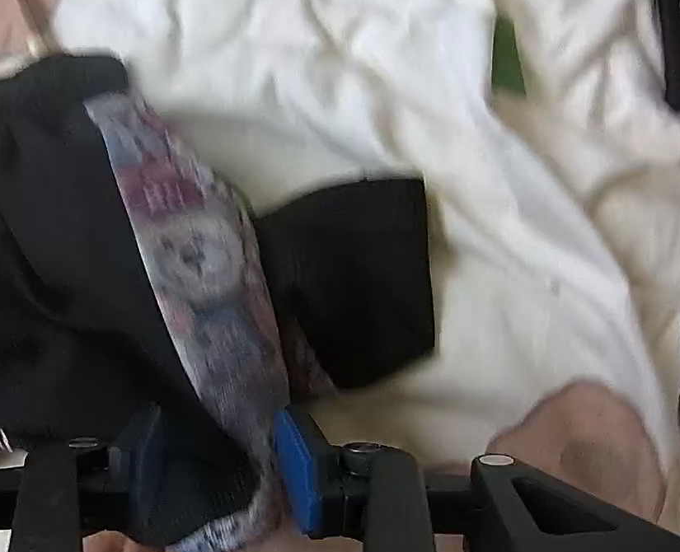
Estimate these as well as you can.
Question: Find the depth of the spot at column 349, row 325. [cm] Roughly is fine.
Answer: 22cm

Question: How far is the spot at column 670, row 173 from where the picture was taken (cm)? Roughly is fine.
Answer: 22cm

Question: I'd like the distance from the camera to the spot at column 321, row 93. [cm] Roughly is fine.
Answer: 25cm

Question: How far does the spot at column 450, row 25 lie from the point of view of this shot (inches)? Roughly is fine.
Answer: 9in

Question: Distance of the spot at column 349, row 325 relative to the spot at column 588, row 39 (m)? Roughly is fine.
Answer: 0.15m

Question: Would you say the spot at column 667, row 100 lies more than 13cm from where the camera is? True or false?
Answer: True

